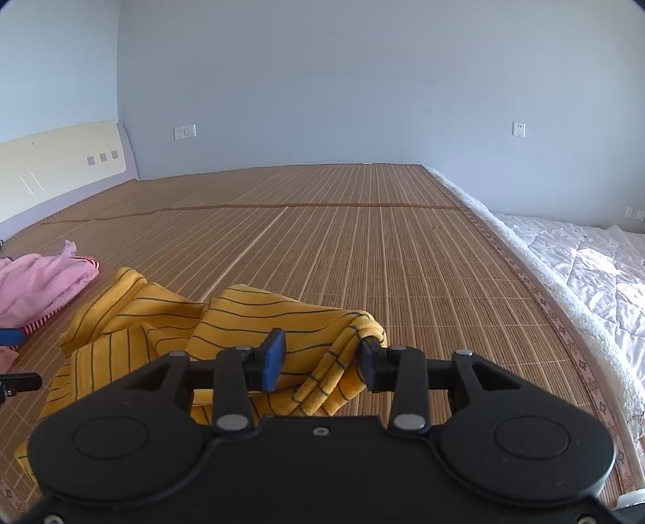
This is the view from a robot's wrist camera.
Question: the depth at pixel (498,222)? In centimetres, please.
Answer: 57.9 cm

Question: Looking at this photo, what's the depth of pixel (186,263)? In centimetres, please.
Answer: 47.2 cm

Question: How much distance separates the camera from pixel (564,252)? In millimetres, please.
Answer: 1089 mm

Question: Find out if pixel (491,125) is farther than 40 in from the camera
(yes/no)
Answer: yes

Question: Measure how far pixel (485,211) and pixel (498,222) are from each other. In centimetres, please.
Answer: 9.2 cm

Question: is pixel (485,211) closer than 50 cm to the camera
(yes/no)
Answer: no

